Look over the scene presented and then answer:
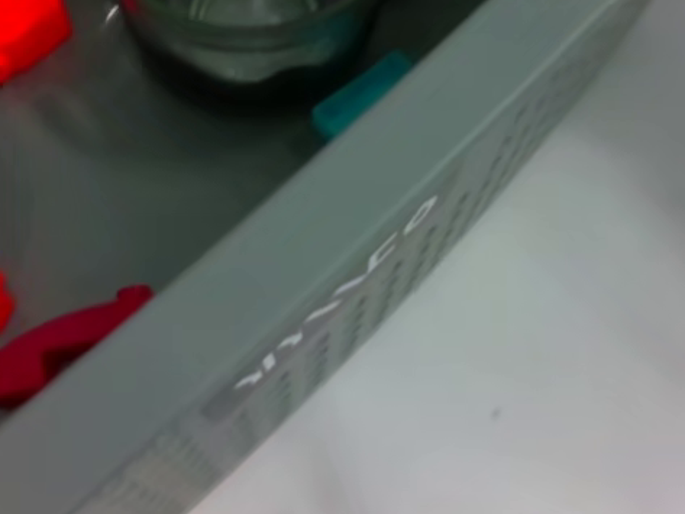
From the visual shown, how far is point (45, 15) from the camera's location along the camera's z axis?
0.828 feet

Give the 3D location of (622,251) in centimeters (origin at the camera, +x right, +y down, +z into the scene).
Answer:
(7.9, -0.2, 25.5)

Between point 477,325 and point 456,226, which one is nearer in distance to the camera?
point 456,226

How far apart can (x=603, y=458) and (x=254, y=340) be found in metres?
0.177

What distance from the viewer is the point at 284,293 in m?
0.086

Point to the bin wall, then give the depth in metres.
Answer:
[438,164], 0.091 metres

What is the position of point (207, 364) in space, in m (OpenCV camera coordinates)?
(-0.013, 0.010, 0.084)

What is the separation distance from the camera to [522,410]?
0.240 metres

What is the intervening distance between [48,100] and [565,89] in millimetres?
150

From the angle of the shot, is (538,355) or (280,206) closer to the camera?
(280,206)

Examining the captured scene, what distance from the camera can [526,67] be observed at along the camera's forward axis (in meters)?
0.095

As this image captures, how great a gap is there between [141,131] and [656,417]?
6.48 inches

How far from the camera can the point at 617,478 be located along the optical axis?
0.236 metres

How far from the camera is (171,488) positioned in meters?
0.161

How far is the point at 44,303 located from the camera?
0.788 feet

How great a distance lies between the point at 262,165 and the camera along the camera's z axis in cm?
25.7

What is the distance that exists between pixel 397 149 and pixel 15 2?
19.7cm

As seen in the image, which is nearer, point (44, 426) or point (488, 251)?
point (44, 426)
